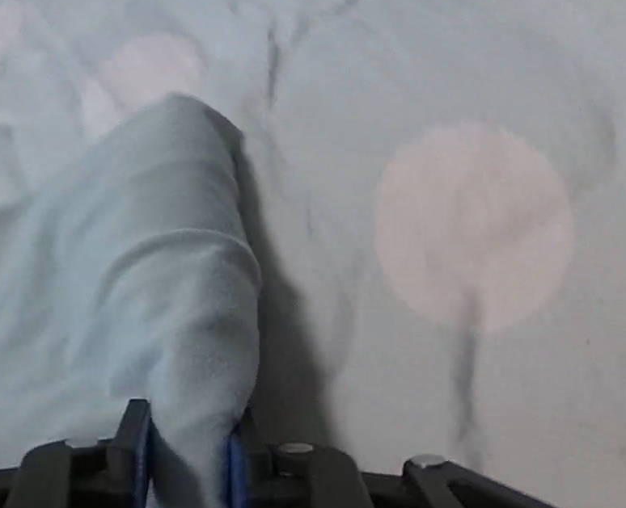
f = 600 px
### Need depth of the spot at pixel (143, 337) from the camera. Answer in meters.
0.148

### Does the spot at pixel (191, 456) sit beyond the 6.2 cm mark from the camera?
Yes

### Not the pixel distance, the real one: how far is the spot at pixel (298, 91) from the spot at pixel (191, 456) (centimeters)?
16.2

